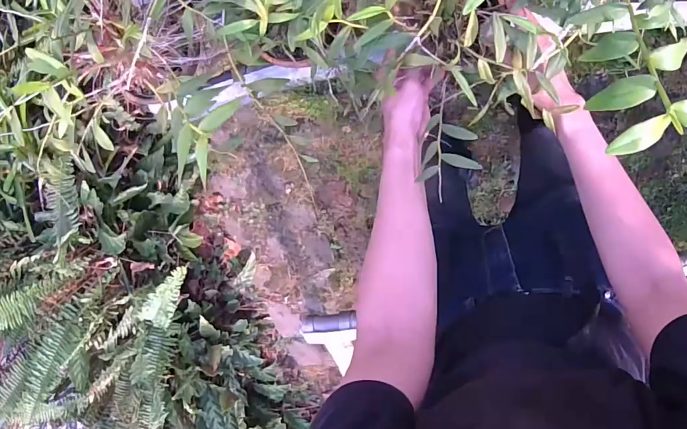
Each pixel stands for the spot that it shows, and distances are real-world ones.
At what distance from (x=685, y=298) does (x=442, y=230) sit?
1.241 ft

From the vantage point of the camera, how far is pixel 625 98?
0.771ft

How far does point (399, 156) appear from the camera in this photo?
19.14 inches

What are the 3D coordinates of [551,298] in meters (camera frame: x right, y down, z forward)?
(0.259, 0.110, 0.467)

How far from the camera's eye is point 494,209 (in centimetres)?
133.0

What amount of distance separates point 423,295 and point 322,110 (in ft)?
3.160

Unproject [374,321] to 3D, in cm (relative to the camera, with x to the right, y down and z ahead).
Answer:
(2.9, 10.7, 40.3)

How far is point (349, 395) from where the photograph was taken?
33.5cm

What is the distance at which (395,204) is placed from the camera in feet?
1.532

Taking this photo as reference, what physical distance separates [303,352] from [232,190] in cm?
78.8

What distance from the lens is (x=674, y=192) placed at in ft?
3.990

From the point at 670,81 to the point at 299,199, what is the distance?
1.326m

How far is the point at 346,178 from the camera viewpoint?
1.361m

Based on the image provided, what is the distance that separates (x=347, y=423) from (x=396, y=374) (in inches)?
3.73

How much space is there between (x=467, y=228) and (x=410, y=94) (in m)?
0.243

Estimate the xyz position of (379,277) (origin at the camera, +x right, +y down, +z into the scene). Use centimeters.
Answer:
(3.7, 6.6, 42.8)

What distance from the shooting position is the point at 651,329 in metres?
0.312

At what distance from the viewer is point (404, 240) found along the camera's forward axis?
0.448 meters
